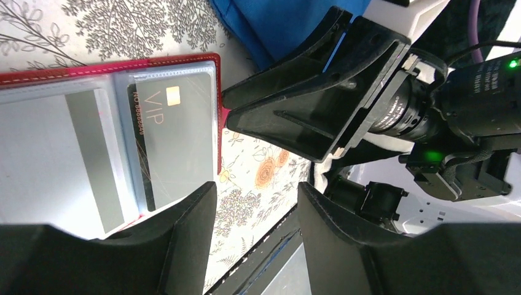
<question>Does dragging the card holder near (111, 126) leftward take it away from the middle of the image? Return JSON.</question>
<answer>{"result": "yes"}</answer>
<question>Would the dark grey card near (172, 107) survive a crop that discards everything to the right of the gripper? Return JSON.</question>
<answer>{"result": "yes"}</answer>
<question>Would taping a card over the right half of the image leave the card holder near (111, 126) mostly uncovered? Return JSON.</question>
<answer>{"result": "yes"}</answer>
